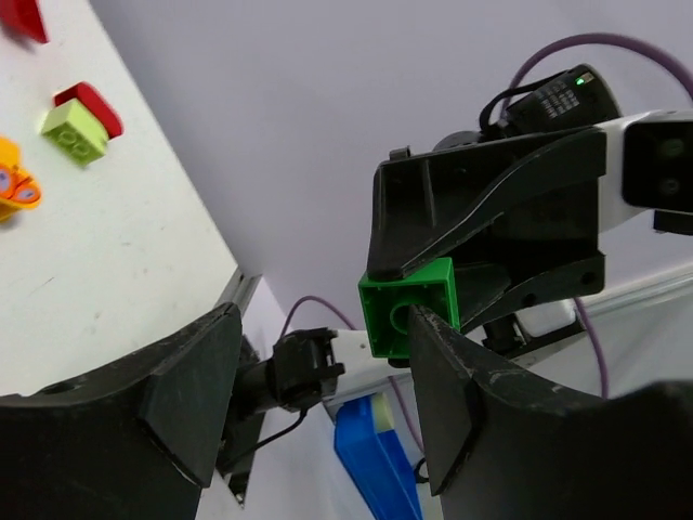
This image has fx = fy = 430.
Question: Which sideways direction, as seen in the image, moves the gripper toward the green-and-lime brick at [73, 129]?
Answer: Left

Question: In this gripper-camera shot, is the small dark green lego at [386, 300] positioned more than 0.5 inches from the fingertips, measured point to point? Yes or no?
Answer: Yes

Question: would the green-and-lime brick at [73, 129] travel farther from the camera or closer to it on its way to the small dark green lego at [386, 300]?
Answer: Closer

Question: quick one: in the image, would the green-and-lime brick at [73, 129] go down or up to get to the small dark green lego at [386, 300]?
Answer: Down

